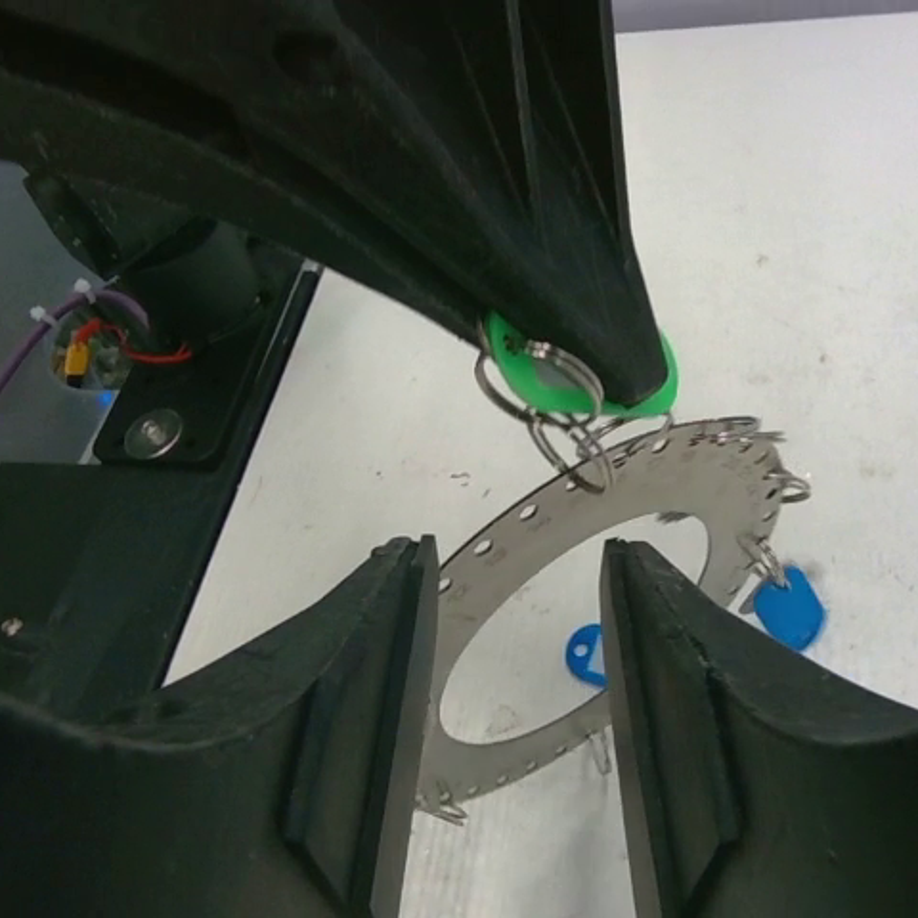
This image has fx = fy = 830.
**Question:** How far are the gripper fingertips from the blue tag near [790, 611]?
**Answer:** The fingertips are 188mm from the blue tag near [790, 611].

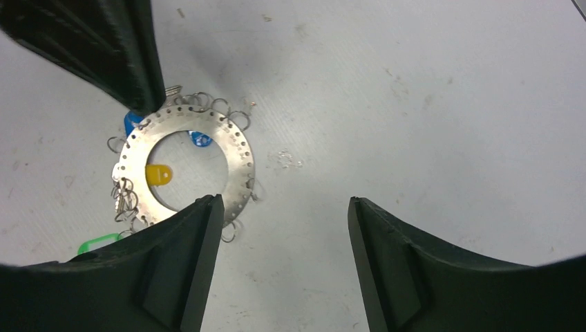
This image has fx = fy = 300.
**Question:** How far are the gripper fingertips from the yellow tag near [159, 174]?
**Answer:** The fingertips are 215mm from the yellow tag near [159, 174].

